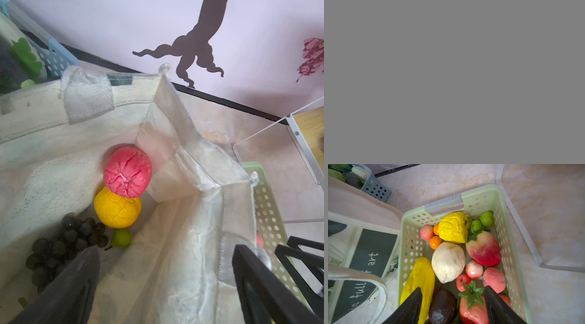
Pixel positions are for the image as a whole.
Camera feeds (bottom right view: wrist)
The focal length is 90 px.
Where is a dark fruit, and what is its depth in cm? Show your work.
Location: (443, 305)
Opposite edges: (430, 306), (456, 306)
Size in pixels = 456 − 430 = 26 px
Real size ≈ 5.0 cm
Distance = focal length × real size ÷ size in pixels = 90 × 5.0 ÷ 26 = 17.3 cm
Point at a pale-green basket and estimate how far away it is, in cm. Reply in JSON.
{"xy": [403, 222], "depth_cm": 20.6}
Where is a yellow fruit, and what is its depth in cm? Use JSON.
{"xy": [453, 227], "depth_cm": 18.0}
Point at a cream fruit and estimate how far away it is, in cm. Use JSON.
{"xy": [448, 260], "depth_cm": 16.8}
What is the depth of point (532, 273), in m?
0.174
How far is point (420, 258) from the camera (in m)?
0.211
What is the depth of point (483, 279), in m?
0.174
